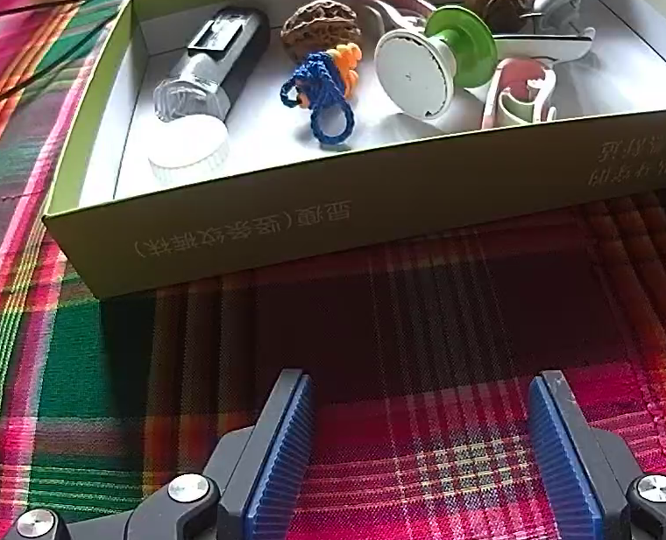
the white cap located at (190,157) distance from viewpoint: 15.7 centimeters
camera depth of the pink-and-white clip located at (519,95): 17.2 centimeters
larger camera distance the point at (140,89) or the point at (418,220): The point at (140,89)
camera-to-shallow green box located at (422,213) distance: 14.2 centimeters
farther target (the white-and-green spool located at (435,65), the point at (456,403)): The white-and-green spool located at (435,65)
